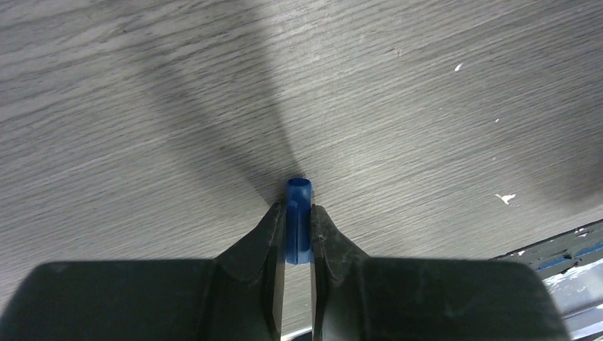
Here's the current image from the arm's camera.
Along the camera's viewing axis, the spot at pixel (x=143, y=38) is 8.5 cm out.
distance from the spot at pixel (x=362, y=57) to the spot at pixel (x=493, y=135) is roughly 9.1 cm
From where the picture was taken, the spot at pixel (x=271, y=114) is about 11.3 cm away.
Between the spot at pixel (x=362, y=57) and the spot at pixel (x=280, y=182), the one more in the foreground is the spot at pixel (x=362, y=57).
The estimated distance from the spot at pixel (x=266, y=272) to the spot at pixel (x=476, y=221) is 19.7 cm.
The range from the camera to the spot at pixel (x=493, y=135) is 15.3 cm.
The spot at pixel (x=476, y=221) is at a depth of 21.6 cm.
